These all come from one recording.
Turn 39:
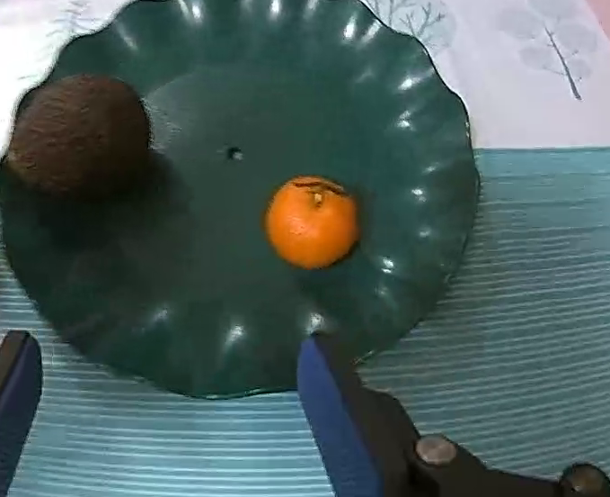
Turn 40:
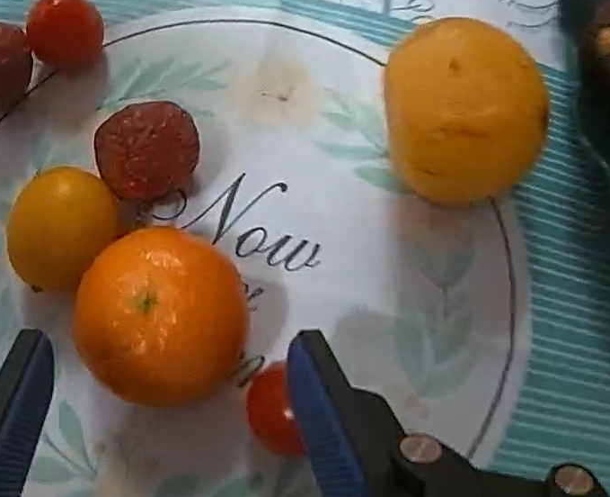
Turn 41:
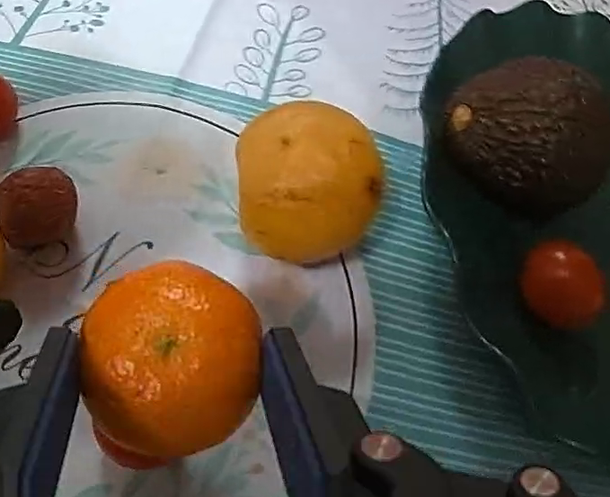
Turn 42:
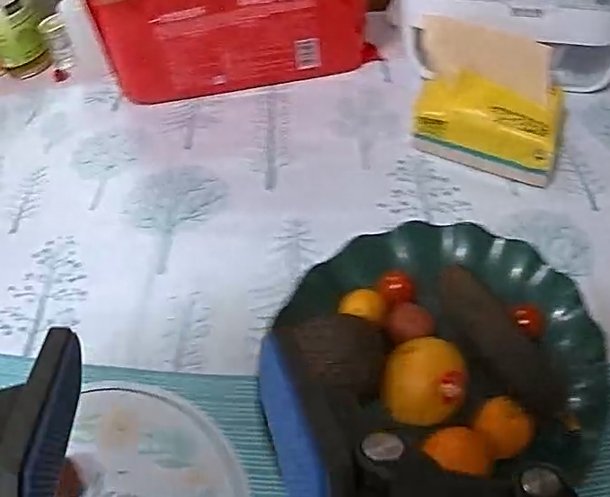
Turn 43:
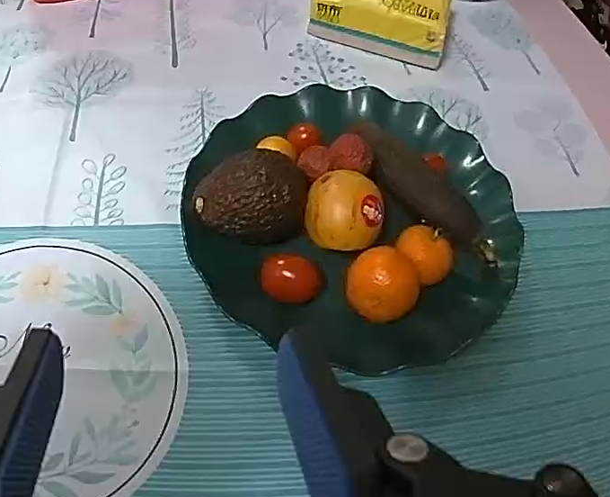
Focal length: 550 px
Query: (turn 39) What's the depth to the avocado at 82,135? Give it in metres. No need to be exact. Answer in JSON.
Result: {"estimate_m": 0.22}
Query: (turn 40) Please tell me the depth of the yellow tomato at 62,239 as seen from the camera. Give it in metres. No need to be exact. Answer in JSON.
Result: {"estimate_m": 0.13}
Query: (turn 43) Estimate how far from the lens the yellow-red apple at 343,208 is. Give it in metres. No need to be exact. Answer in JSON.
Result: {"estimate_m": 0.33}
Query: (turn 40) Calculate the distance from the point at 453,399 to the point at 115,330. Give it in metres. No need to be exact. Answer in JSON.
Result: {"estimate_m": 0.10}
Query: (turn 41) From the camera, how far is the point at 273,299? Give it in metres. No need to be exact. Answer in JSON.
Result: {"estimate_m": 0.19}
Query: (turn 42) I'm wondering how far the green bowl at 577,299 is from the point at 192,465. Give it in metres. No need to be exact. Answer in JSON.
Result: {"estimate_m": 0.29}
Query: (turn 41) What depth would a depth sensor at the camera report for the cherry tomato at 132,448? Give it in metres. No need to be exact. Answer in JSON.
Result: {"estimate_m": 0.11}
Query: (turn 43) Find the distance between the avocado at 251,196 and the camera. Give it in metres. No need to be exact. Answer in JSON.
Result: {"estimate_m": 0.33}
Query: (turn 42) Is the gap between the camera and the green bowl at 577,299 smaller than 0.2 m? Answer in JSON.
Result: {"estimate": false}
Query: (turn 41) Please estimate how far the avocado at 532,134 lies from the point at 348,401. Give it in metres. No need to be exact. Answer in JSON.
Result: {"estimate_m": 0.13}
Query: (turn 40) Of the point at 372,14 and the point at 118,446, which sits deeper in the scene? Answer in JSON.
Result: {"estimate": "point at 372,14"}
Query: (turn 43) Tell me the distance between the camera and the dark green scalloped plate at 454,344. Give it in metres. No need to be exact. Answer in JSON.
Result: {"estimate_m": 0.32}
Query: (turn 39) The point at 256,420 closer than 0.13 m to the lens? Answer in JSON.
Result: {"estimate": false}
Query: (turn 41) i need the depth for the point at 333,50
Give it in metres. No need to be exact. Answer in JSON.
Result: {"estimate_m": 0.25}
